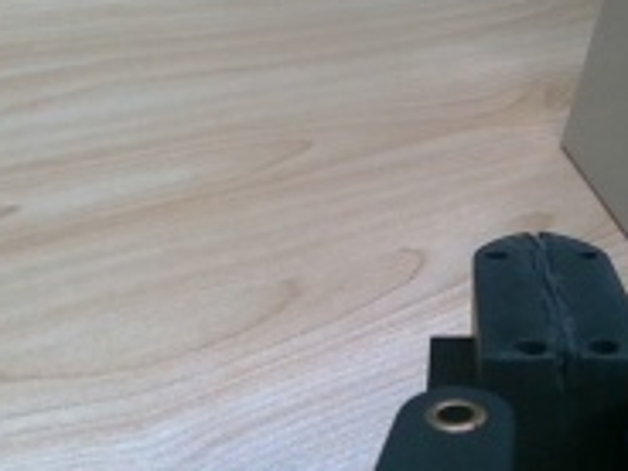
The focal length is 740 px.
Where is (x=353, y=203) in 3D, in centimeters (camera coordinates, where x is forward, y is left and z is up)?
(25.8, -1.5, 1.1)

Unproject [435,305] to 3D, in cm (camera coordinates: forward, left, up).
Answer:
(22.9, -3.8, -2.2)

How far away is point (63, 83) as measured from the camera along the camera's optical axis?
29.7 centimetres

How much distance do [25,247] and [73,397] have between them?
5.7 centimetres

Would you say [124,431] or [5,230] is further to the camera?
[5,230]

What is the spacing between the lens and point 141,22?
1.065 ft

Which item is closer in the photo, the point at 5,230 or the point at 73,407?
the point at 73,407

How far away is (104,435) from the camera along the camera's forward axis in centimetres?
20.4

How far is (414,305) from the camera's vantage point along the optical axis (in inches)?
9.01

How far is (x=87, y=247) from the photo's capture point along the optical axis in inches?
9.65

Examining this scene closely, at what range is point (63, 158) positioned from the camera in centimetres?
27.1

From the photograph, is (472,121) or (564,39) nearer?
(472,121)

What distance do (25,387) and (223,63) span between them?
0.492ft

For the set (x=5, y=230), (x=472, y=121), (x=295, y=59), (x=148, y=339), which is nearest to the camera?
(x=148, y=339)

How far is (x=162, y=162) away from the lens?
0.887 feet

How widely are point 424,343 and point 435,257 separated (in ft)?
0.111

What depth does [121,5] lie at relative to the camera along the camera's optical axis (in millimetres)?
333

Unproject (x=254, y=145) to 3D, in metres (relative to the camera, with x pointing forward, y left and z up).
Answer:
(0.277, 0.020, 0.033)

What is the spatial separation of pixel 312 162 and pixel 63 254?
0.086 m

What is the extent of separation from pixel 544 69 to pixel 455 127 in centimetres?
5.9

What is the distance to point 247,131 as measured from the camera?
0.282 m

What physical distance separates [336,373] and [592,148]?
0.126m

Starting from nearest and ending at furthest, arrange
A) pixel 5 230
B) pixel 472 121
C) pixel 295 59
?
pixel 5 230
pixel 472 121
pixel 295 59
